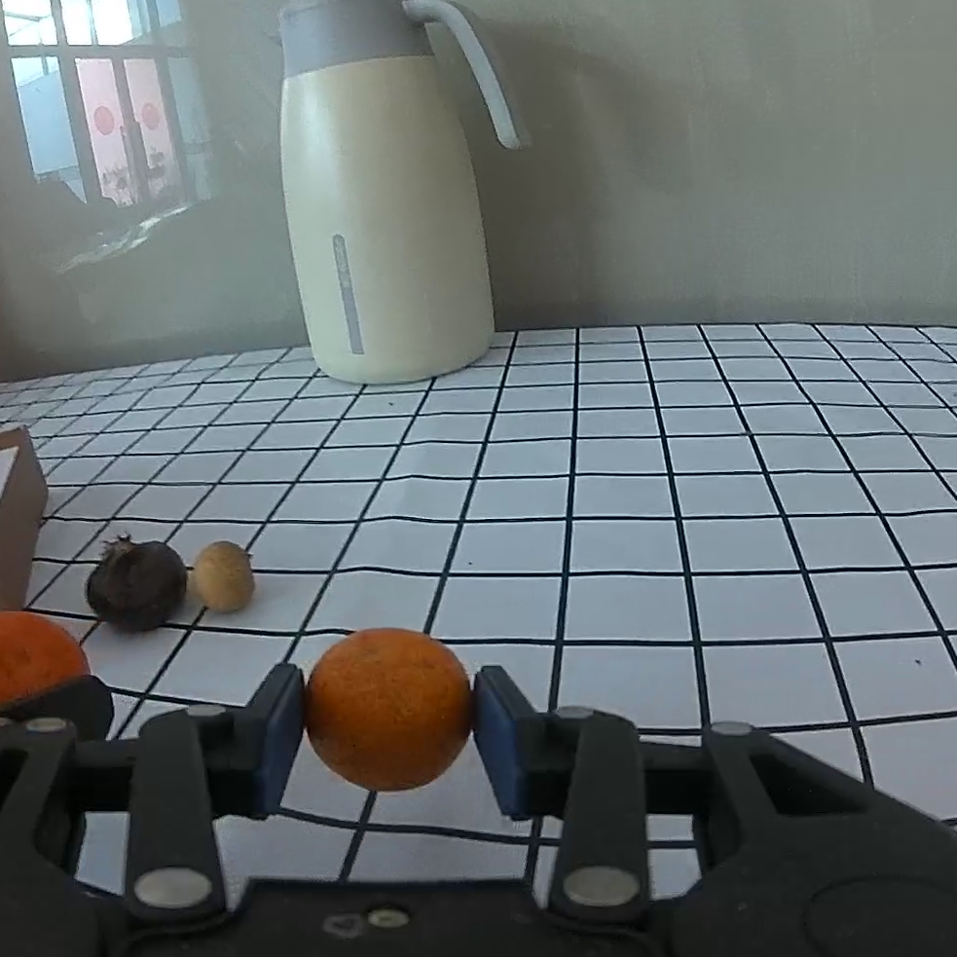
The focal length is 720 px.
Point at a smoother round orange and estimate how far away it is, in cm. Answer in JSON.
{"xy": [387, 698], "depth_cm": 12.3}
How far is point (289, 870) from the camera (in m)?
0.174
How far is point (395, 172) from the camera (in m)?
0.416
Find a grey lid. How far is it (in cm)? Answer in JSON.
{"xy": [360, 21], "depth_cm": 37.5}
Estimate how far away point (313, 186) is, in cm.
43.1
